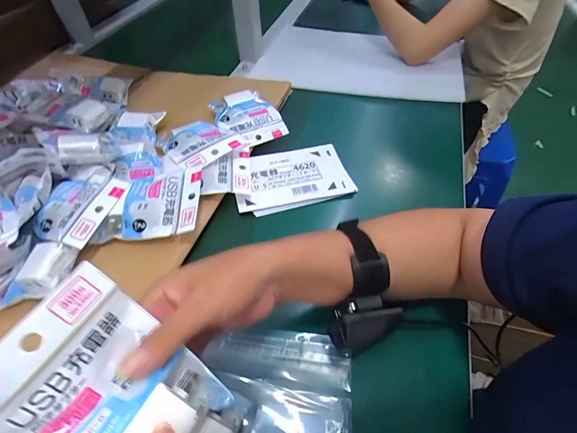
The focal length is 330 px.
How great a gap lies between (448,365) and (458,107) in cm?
43.8

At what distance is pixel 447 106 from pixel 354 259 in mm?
420

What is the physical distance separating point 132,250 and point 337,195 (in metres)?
0.267

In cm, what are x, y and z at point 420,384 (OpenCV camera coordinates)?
(12.0, 15.3, 30.4)

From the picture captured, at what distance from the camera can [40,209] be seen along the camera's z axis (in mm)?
399

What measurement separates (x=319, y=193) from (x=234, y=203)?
11.6 centimetres

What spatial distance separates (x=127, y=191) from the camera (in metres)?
0.409

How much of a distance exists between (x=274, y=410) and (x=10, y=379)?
20.2 centimetres

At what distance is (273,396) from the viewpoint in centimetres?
30.5

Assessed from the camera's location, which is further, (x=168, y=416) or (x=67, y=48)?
(x=67, y=48)

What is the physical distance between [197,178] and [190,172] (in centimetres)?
1.6

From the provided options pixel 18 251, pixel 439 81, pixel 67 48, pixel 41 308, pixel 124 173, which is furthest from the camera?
pixel 67 48

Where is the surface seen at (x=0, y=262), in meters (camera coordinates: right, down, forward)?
(-0.315, 0.050, 0.366)

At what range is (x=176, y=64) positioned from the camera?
1121 mm

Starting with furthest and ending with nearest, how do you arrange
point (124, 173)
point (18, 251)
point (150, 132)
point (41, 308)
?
1. point (150, 132)
2. point (124, 173)
3. point (18, 251)
4. point (41, 308)

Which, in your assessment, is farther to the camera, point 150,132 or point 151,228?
point 150,132

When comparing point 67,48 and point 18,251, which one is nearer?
point 18,251

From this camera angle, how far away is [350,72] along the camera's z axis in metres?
0.711

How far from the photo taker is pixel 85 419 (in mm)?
193

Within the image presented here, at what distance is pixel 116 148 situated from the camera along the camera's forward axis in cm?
45.7

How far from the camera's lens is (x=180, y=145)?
46.6 centimetres

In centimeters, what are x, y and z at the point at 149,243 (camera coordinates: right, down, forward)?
(-16.3, 3.2, 39.3)

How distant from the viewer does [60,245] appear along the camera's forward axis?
0.362 meters
